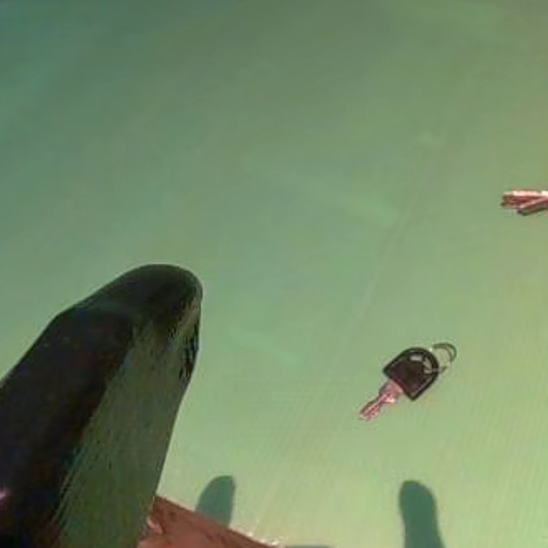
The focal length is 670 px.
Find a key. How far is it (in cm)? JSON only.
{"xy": [415, 367], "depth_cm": 30.1}
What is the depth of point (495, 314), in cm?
32.2
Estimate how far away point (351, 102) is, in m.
0.42
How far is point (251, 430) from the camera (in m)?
0.29
